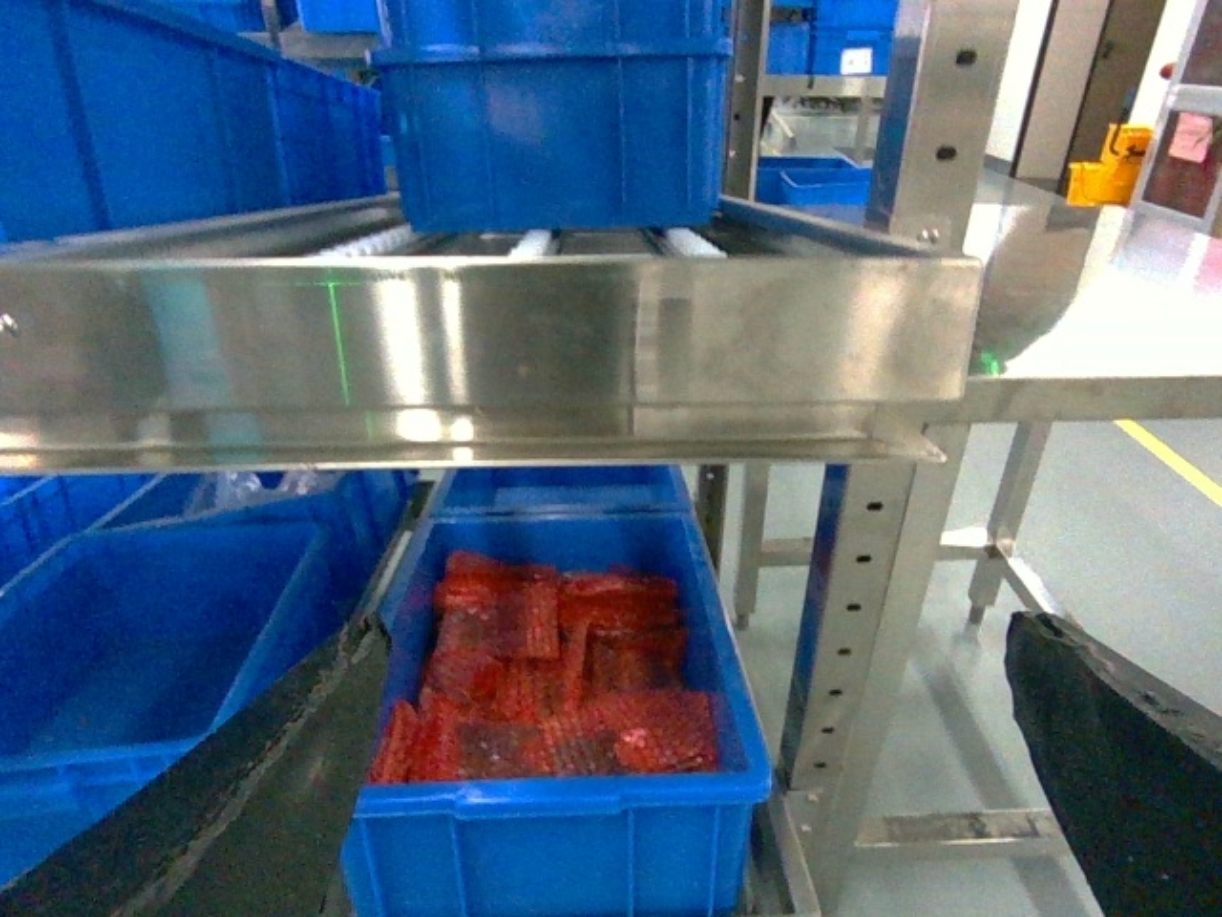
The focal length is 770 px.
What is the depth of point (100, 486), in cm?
126.8
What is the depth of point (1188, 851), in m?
0.075
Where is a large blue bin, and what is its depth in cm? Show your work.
Location: (545, 115)
Opposite edges: (392, 115), (722, 115)
Apparent span = 722 - 392 = 330 px
True span: about 32.5 cm
Depth = focal length * true span / apparent span = 770 * 32.5 / 330 = 75.8 cm
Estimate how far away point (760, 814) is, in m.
0.740
